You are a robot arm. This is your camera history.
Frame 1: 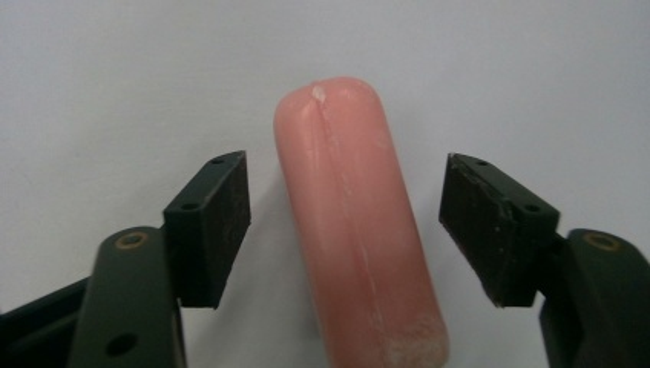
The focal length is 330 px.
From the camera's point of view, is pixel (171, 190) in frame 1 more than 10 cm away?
yes
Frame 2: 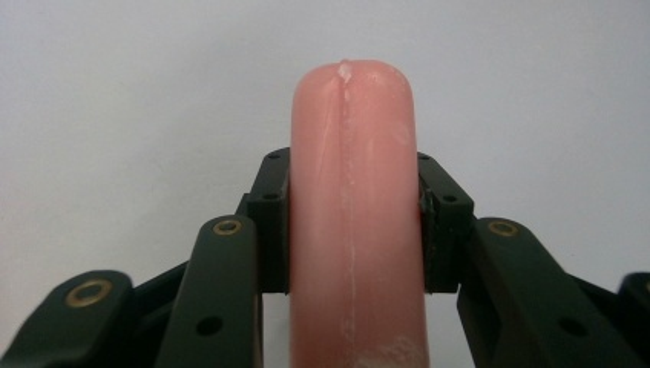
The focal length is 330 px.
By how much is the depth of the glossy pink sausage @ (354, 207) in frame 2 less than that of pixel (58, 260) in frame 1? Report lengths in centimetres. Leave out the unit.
4
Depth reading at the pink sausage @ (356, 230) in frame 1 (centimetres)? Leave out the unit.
8
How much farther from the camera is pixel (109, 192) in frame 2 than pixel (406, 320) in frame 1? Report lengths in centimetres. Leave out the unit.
8
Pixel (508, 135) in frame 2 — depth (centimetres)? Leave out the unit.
17
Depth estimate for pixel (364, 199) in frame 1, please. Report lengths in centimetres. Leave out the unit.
8
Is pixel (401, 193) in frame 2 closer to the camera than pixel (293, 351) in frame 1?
yes
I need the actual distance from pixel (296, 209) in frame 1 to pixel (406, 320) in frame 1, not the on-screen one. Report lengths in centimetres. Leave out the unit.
4
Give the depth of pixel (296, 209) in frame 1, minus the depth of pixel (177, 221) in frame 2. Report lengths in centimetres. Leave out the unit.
-7
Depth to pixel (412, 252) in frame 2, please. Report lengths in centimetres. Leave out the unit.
8
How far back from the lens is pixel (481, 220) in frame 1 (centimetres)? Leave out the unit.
8
